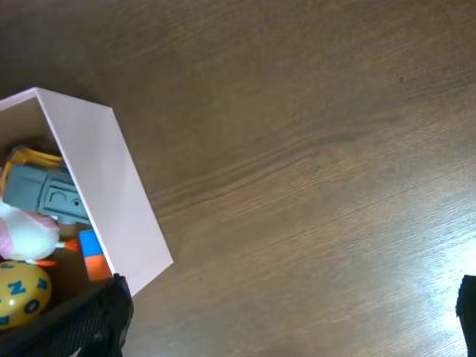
Q1. Estimate depth: the container at [111, 188]. Report lengths in millimetres. A rough figure will do. Don't use digits.
A1. Two hundred ninety-seven millimetres

Q2. Tell me the sideways offset of the container at [111, 188] relative to the end effector. Report lengths in millimetres. A rough figure will do. Don't use digits.
A2. Left one hundred sixty-four millimetres

